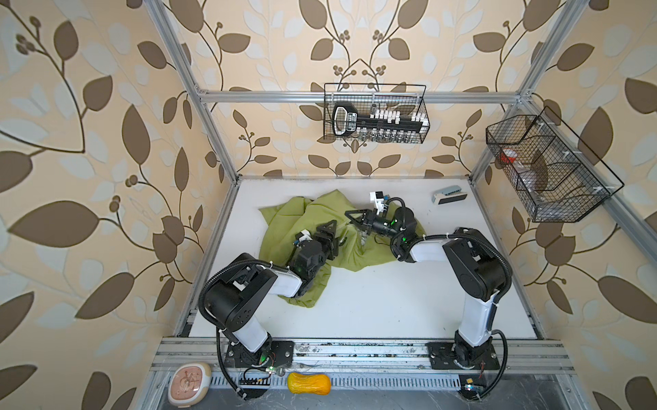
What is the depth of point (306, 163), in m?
1.202
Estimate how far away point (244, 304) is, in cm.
46.1
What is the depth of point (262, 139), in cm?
110.5
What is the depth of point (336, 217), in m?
0.874
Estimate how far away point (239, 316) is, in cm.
45.4
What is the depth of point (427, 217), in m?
1.091
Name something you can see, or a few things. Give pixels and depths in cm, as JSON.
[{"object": "aluminium base rail", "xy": [213, 353], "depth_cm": 76.8}]
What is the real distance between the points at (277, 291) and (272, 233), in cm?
42.9
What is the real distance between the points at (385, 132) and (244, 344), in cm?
76.5
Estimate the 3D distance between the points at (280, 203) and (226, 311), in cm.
65.9
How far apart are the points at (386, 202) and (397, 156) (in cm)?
40.2
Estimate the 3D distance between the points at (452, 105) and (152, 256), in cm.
115.2
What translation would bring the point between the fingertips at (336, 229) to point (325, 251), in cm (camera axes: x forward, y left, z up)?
-10.6, 3.4, -5.8
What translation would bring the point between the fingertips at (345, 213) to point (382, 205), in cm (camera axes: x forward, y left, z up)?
0.3, -12.4, 2.7
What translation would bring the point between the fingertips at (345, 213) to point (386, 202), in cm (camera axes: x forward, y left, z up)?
-0.4, -13.7, 3.8
